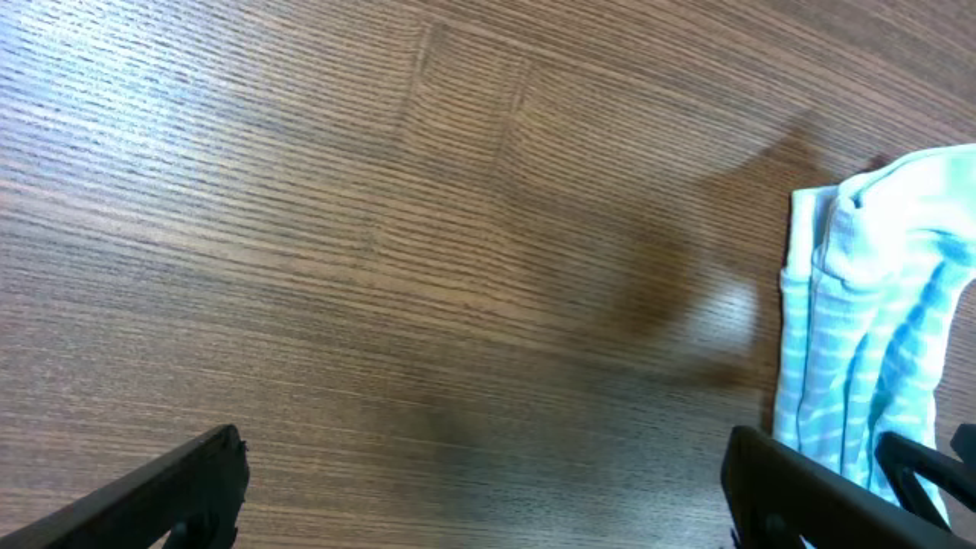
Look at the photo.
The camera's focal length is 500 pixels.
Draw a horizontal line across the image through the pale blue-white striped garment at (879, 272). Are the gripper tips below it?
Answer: Yes
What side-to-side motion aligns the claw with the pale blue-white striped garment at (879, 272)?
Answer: Right 0.160 meters
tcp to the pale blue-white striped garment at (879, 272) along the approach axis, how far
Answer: About 0.110 meters
